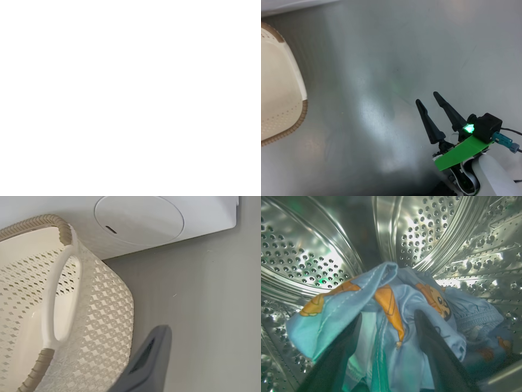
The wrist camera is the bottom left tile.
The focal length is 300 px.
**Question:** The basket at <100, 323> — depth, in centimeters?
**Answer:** The basket at <100, 323> sits about 34.8cm away.

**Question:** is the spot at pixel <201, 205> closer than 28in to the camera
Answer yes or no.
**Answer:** yes

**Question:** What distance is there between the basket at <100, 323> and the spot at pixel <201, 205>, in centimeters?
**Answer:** 17.4cm or so.

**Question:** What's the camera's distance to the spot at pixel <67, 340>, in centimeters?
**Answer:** I'd estimate 30.6cm.

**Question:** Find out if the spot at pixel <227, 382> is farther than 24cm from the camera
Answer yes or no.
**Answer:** yes

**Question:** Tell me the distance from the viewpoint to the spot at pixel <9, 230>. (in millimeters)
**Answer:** Estimated at 422mm.

